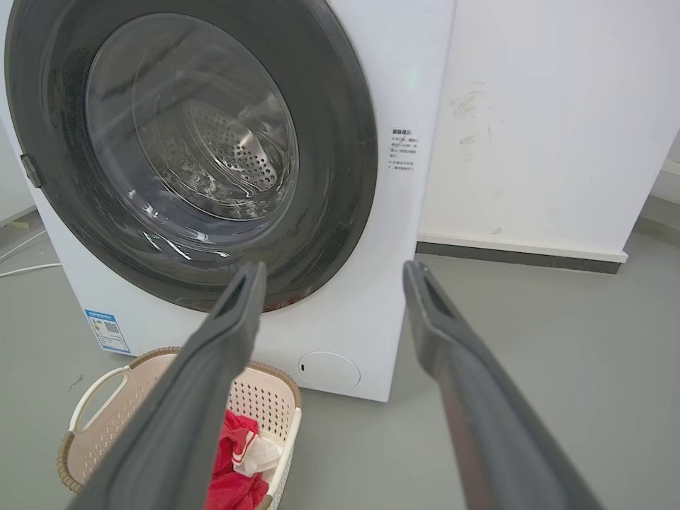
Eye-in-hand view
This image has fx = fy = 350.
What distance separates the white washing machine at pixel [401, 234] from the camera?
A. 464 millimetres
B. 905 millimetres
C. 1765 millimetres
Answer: A
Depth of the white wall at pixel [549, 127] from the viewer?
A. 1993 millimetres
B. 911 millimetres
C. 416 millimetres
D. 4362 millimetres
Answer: B
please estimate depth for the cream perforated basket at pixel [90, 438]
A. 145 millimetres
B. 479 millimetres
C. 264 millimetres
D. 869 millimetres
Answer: B
